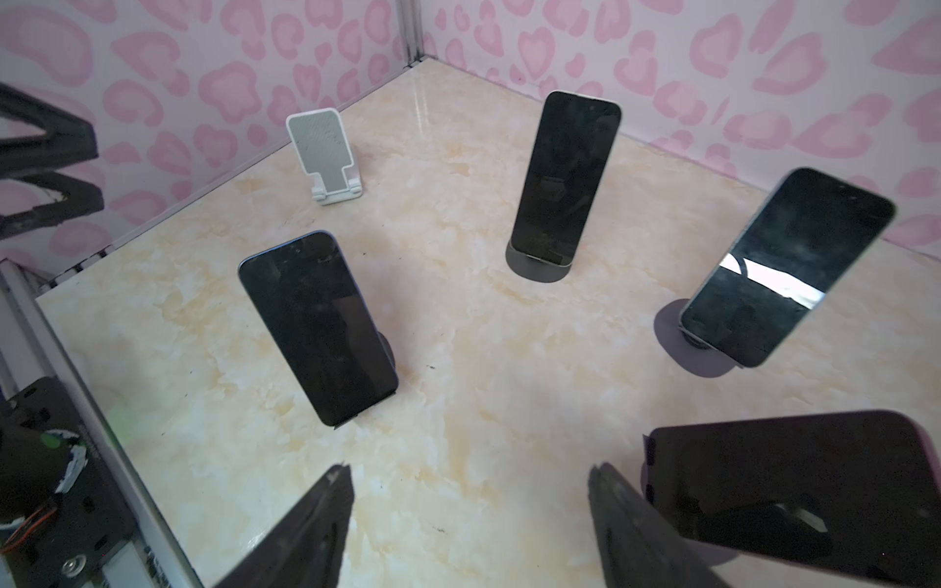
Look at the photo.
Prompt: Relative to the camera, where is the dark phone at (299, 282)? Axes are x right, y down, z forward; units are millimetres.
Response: (-129, -9, 251)

